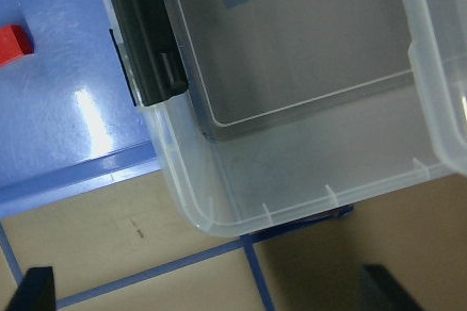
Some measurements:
To bring the tool in line with the red block at 7,44, nudge it left.
To be level with the red block at 7,44, the gripper must still advance 12.1 inches.
To point right at the red block at 7,44, the image-frame shift for the gripper is up.
